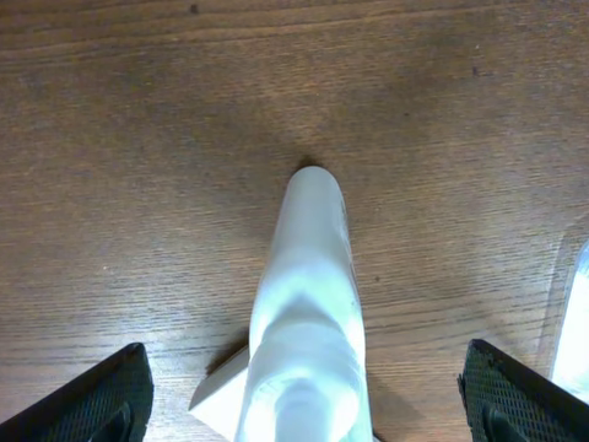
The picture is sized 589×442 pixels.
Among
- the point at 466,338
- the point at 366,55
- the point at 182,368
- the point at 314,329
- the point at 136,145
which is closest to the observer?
the point at 314,329

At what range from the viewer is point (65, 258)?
0.723ft

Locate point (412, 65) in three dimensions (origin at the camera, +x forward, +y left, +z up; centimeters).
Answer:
(16.9, -5.1, 6.7)

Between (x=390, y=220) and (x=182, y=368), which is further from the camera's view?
(x=182, y=368)

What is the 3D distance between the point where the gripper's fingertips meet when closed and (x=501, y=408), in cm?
4.2

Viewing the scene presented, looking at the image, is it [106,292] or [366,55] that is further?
[106,292]

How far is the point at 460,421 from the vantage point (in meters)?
0.241

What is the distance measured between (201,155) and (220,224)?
0.036 m

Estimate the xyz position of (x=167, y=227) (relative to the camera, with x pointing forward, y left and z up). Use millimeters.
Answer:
(208, 65, -3)

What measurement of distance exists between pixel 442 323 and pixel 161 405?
181 mm

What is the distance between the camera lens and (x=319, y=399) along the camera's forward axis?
7.9cm

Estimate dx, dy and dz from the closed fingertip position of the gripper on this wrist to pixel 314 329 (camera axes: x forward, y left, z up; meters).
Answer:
(-0.003, -0.002, 0.009)

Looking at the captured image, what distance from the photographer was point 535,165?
180 millimetres

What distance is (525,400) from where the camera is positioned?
6.7cm

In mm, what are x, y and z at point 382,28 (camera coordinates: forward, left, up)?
(165, -37, 81)

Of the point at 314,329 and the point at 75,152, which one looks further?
the point at 75,152

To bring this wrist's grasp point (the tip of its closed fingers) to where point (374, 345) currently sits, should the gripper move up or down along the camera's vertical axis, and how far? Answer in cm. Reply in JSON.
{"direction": "down", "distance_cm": 3.7}

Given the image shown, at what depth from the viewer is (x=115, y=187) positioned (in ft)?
0.663

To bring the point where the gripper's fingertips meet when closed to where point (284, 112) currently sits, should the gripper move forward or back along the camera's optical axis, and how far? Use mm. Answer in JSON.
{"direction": "forward", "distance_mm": 86}

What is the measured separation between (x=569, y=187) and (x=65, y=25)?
24.0 centimetres

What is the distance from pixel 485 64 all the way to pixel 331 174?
8.1 centimetres

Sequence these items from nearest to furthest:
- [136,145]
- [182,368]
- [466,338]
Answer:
[136,145], [466,338], [182,368]

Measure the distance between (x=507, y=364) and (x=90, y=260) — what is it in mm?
208

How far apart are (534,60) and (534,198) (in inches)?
2.46

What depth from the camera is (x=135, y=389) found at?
89 millimetres

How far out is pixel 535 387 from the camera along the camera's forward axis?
68 mm

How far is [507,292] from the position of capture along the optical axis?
0.205 metres
